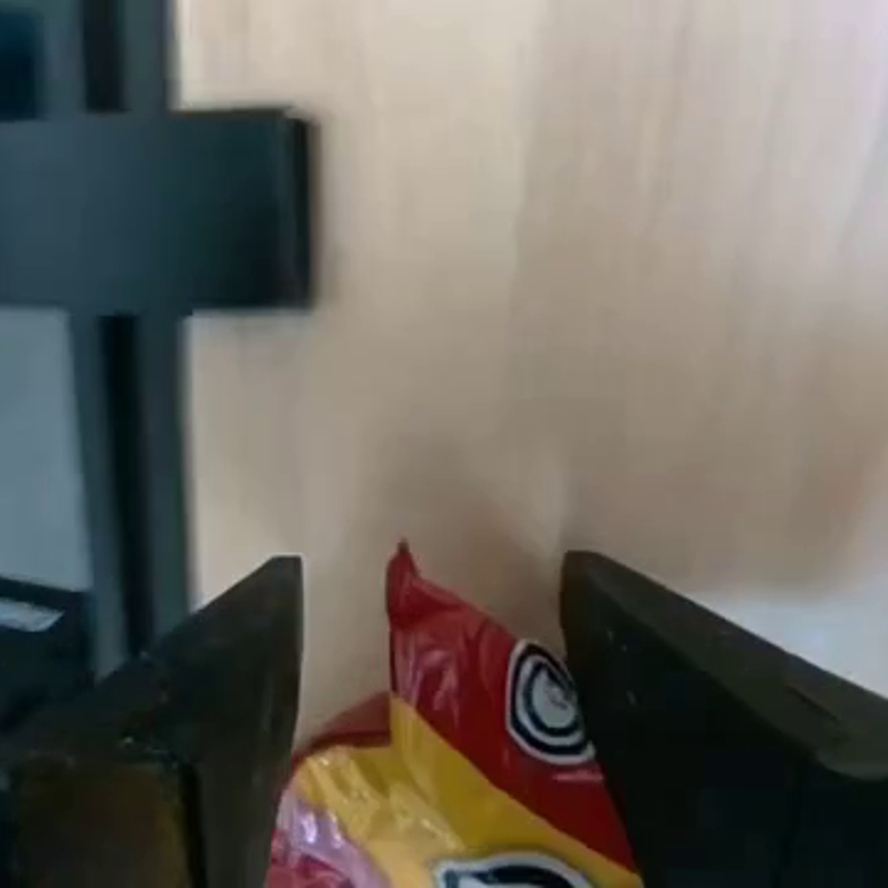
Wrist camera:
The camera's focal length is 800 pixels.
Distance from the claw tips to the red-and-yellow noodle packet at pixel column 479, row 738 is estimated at 2.2 cm.
